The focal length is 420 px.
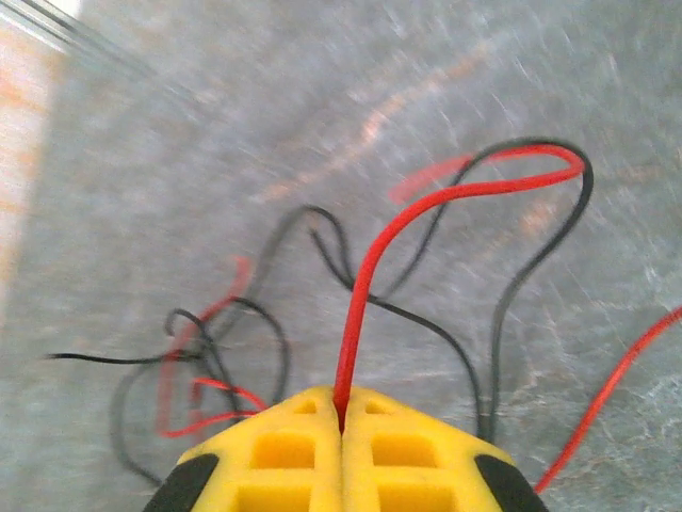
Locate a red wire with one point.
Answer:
(368, 272)

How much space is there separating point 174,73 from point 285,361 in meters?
0.294

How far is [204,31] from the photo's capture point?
375 mm

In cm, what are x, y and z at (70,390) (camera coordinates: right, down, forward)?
(-23.9, 12.0, 35.9)

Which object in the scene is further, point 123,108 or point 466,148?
point 123,108

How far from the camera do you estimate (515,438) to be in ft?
0.601

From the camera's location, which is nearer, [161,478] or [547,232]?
[547,232]

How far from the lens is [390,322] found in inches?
8.84

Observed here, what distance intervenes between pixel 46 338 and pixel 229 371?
24.6 cm

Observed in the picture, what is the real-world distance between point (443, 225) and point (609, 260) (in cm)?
7.7

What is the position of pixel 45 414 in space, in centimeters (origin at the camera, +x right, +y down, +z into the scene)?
(-27.0, 14.5, 37.1)

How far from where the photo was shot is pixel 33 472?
0.361m

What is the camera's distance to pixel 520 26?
0.223 m

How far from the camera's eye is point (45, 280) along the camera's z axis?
423 mm

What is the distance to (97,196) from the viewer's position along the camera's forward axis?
0.406 meters

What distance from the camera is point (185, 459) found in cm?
6.3

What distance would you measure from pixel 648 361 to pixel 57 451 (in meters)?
0.430

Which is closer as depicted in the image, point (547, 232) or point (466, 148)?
point (547, 232)
